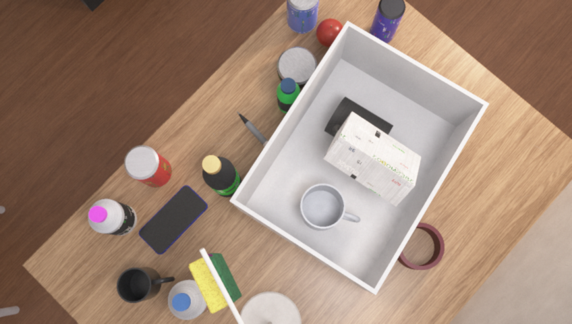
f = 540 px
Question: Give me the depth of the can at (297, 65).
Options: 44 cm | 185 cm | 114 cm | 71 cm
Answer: 114 cm

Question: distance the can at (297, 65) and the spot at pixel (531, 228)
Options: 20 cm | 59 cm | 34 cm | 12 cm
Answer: 59 cm

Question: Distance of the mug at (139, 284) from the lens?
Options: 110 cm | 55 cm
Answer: 110 cm

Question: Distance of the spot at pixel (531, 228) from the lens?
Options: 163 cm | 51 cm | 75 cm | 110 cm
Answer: 110 cm

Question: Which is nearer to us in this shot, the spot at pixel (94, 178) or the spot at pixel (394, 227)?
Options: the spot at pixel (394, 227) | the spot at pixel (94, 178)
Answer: the spot at pixel (394, 227)

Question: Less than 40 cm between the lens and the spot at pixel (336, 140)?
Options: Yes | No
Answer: No

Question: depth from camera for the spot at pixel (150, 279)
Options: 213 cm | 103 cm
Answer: 103 cm

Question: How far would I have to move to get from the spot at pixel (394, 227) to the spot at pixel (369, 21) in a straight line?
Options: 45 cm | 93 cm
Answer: 45 cm

